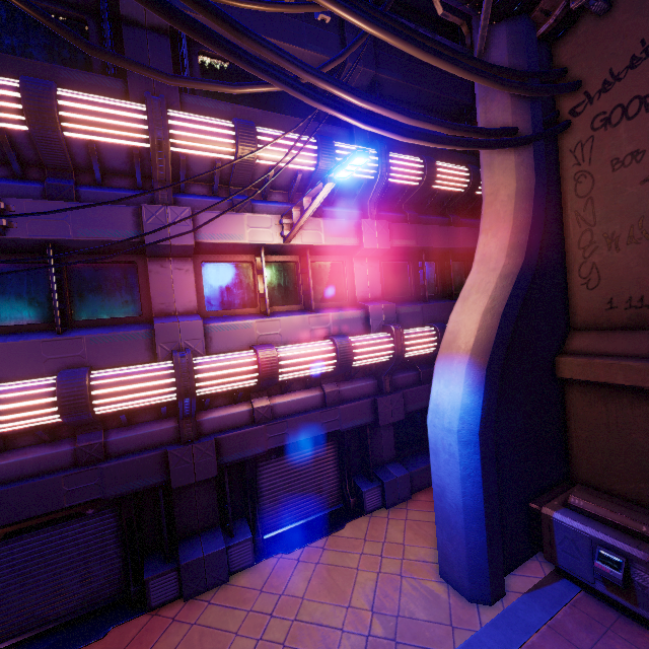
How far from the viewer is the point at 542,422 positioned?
22.6 feet

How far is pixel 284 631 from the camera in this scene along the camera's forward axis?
5.55m

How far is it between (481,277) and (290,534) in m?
7.45

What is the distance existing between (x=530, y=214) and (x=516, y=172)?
922mm

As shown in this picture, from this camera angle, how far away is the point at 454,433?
5707 millimetres

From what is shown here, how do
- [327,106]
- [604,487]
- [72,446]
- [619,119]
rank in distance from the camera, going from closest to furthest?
[327,106]
[72,446]
[619,119]
[604,487]

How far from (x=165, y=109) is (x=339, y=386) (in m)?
6.97

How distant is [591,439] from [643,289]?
3233mm

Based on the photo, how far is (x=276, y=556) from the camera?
24.0 feet

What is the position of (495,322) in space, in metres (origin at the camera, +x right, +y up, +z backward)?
(3.11, 0.03, -5.90)

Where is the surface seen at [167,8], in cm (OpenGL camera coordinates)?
(-163, 328, -337)

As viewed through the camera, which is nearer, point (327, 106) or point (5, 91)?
point (327, 106)

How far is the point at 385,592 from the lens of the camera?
6.12 m

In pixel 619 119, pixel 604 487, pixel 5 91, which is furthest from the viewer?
pixel 604 487

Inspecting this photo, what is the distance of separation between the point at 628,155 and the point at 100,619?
43.9 feet

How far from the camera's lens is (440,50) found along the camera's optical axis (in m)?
5.27

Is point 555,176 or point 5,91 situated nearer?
point 5,91

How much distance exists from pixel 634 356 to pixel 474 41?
7.37 m

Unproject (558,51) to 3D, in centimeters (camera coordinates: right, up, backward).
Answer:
(515, 603, -716)

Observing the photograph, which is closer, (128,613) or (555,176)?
(128,613)

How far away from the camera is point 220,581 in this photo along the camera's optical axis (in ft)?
21.8

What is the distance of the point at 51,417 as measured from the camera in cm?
515

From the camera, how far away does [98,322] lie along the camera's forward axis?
20.7 feet
